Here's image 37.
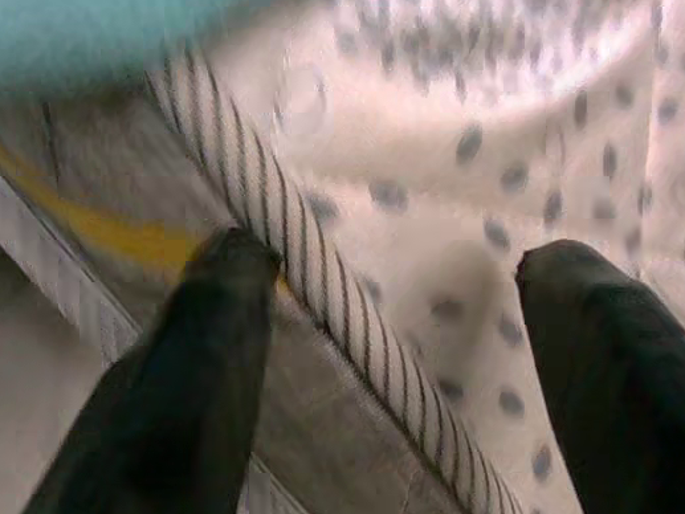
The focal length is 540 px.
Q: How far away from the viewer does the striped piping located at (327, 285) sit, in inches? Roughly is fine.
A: 4 inches
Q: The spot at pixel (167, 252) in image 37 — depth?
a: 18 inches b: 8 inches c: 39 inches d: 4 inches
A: d
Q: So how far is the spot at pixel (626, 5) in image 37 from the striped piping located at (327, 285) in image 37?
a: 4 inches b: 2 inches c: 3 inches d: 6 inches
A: a
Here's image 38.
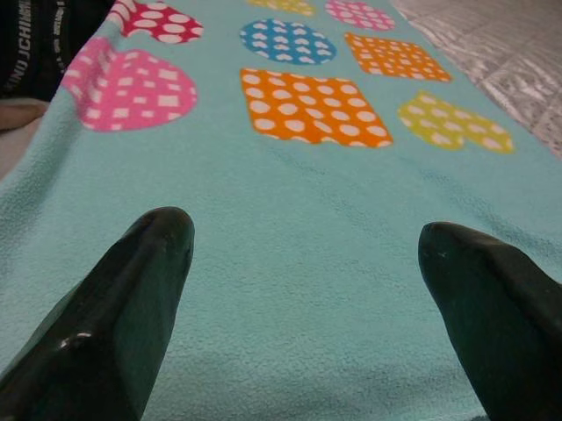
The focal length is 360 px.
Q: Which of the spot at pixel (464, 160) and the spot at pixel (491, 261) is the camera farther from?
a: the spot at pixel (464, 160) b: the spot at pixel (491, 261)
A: a
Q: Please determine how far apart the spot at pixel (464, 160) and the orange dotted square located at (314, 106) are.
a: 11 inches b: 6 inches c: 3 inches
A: b
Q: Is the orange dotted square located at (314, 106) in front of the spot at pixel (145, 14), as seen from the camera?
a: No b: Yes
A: b
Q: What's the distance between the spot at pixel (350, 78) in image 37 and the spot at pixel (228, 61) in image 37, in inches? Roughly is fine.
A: 1 inch
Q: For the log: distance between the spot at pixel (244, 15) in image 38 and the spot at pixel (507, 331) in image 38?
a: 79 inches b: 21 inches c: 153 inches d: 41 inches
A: b
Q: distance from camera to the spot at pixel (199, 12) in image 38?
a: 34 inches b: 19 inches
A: b
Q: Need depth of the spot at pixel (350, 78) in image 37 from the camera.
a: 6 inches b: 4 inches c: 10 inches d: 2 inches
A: b
